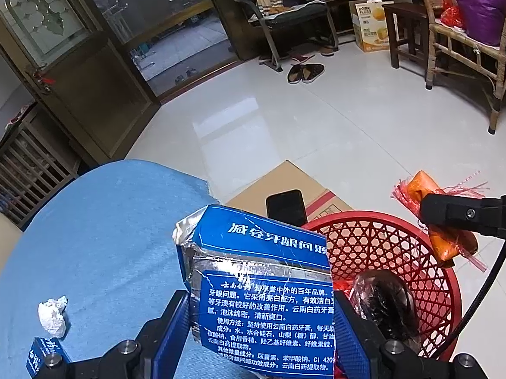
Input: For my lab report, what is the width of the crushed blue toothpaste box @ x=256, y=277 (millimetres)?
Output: approx. 62 millimetres
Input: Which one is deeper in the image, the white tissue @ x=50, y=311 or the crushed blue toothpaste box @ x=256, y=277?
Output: the white tissue
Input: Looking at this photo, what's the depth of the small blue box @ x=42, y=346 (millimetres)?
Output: approx. 274 millimetres
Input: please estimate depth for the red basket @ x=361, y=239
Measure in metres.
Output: approx. 0.365 metres
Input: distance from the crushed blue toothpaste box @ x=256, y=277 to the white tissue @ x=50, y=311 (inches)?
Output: approx. 15.0 inches
